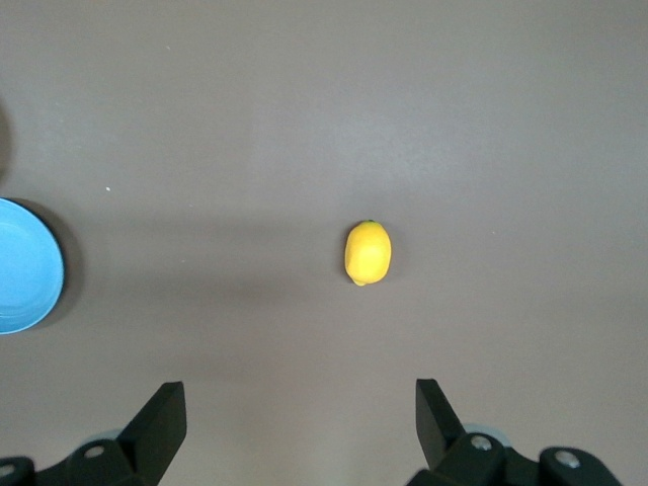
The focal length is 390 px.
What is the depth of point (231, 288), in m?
0.58
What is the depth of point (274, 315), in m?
0.59
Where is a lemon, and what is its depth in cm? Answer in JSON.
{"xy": [368, 255], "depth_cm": 52.2}
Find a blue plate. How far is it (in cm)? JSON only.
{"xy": [30, 252], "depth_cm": 55.6}
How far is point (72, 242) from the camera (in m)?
0.56
